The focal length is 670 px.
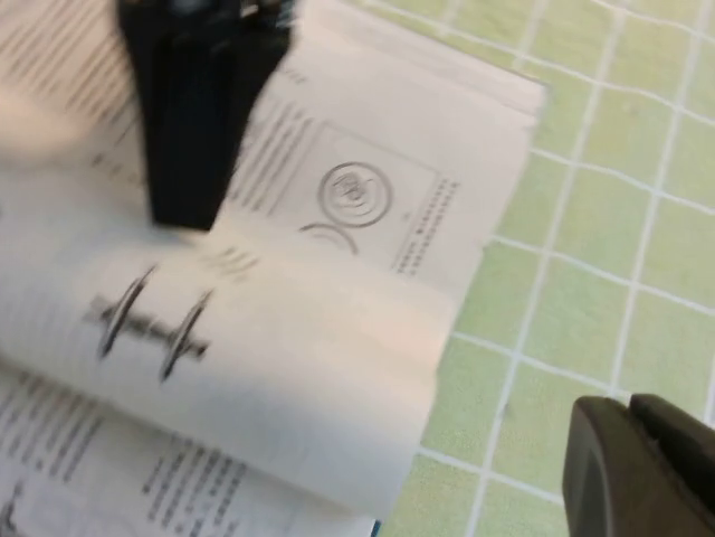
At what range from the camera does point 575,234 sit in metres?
0.323

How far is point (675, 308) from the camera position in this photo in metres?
0.309

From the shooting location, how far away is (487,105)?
0.342 m

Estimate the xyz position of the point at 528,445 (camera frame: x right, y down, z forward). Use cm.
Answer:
(7.4, 7.0, 28.4)

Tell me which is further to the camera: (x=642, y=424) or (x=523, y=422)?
(x=523, y=422)

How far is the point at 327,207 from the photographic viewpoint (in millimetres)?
308

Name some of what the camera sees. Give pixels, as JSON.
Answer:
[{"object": "curled page", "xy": [225, 370]}]

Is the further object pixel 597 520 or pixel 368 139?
pixel 368 139

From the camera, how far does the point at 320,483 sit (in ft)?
0.721

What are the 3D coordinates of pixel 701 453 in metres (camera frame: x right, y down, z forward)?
(0.046, 0.023, 0.090)

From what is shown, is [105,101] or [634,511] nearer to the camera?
[634,511]

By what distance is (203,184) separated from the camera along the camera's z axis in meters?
0.238

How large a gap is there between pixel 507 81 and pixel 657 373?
0.539 ft

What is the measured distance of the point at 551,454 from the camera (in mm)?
283

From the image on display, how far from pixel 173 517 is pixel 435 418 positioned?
0.366ft

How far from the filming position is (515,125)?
1.105ft

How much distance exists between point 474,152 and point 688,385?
0.142 metres

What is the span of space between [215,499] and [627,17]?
326 mm
